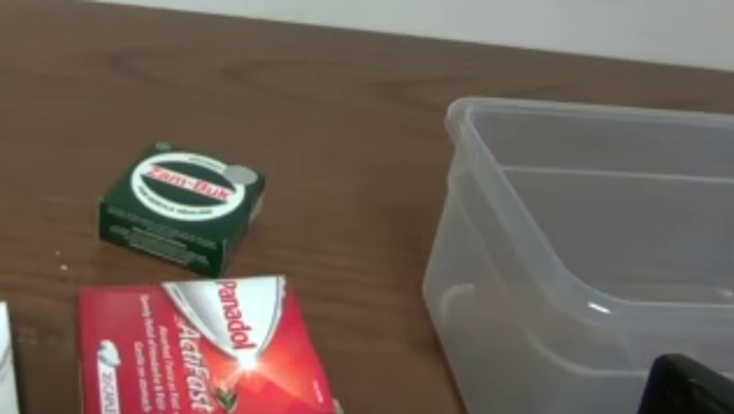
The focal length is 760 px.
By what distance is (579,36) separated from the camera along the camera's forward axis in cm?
66.6

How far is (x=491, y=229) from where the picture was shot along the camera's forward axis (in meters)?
0.300

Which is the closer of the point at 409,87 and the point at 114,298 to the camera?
the point at 114,298

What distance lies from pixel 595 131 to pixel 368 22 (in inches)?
12.05

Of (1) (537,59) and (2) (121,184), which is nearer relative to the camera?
(2) (121,184)

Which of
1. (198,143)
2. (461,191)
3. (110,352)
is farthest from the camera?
(198,143)

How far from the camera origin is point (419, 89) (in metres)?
0.563

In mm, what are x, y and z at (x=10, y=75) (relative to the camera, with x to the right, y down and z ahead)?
(-231, -84, 458)

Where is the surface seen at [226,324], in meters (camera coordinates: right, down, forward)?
(-0.055, 0.045, 0.293)

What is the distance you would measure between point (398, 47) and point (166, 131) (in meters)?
0.240

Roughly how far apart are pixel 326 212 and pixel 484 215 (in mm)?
131

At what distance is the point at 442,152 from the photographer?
0.494 m

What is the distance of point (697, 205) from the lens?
0.404m

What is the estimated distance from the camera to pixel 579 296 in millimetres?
261

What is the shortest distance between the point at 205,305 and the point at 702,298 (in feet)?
0.897

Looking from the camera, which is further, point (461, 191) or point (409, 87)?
point (409, 87)

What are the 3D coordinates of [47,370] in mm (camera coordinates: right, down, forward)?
(-127, 65, 291)

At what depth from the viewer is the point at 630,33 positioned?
67.3cm

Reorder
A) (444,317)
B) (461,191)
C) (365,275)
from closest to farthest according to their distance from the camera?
1. (461,191)
2. (444,317)
3. (365,275)

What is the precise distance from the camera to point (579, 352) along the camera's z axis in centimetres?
27.5

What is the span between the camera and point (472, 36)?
64.9 cm

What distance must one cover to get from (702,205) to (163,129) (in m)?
0.297

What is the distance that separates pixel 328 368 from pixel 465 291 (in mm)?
66
